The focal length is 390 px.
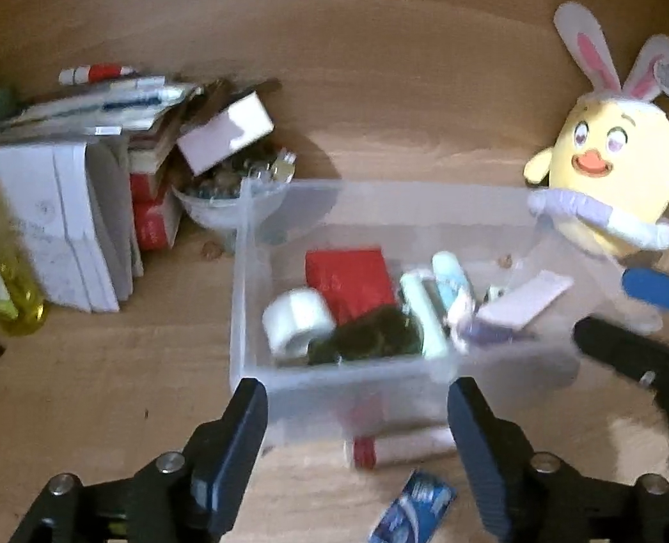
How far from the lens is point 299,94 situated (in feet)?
1.137

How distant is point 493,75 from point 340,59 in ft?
0.533

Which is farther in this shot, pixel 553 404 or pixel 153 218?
pixel 153 218

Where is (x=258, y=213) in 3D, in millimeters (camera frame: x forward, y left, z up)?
(274, 54, 42)

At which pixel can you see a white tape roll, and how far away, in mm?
[297,320], 211 mm

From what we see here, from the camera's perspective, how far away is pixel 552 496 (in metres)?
0.058

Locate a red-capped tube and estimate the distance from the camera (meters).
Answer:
(401, 446), 0.192 meters

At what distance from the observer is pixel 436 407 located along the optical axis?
196 millimetres

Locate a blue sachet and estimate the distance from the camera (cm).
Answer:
(410, 516), 16.7 cm

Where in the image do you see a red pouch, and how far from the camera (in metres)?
[353, 276], 0.269 metres

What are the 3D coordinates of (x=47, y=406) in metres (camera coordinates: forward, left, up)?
(0.198, 0.192, -0.086)

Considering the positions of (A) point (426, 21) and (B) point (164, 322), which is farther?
(A) point (426, 21)

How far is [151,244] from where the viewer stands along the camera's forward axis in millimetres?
298

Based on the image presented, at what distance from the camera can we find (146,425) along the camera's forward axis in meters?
0.202

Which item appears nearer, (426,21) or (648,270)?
(648,270)

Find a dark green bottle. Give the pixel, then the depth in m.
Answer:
[369,336], 0.204 m

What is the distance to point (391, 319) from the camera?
0.214 meters

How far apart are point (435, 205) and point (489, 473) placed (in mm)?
247

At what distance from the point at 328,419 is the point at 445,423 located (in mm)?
78

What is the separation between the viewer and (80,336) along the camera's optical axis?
9.61 inches

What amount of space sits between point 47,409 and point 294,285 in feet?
0.673

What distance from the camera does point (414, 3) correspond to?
299mm

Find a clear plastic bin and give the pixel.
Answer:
[257,283]
